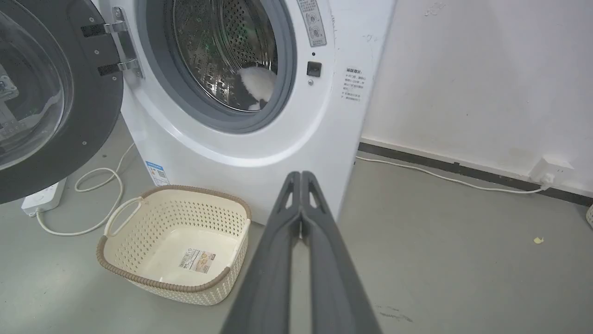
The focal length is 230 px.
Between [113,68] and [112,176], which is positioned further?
[112,176]

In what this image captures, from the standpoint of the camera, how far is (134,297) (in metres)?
0.530

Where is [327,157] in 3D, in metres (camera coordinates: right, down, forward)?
(0.063, -0.017, 0.436)

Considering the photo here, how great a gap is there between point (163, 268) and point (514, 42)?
3.864ft

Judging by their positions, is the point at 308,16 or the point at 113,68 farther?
the point at 113,68

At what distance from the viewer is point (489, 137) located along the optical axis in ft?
2.611

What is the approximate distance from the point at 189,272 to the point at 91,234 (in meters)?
0.353

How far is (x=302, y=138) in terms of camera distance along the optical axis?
44.5 cm

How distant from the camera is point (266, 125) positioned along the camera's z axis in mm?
475

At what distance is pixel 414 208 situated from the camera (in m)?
0.781

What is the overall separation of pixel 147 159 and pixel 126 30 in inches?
14.37

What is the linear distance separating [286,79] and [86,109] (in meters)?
0.418

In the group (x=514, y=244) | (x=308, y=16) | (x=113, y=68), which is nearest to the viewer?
(x=308, y=16)

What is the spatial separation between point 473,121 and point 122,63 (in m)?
1.055

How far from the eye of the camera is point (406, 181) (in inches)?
34.99

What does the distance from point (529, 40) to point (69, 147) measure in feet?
3.968

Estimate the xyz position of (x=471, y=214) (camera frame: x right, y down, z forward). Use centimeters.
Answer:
(61.2, 16.9, 76.6)

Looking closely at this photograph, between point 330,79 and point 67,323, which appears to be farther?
point 67,323

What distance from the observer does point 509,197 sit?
829mm

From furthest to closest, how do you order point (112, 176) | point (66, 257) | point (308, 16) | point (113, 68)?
point (112, 176)
point (66, 257)
point (113, 68)
point (308, 16)

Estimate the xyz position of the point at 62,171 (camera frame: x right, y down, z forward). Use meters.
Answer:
(-0.495, 0.012, 0.461)

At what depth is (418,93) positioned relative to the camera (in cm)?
79.5

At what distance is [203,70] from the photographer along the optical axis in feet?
1.996
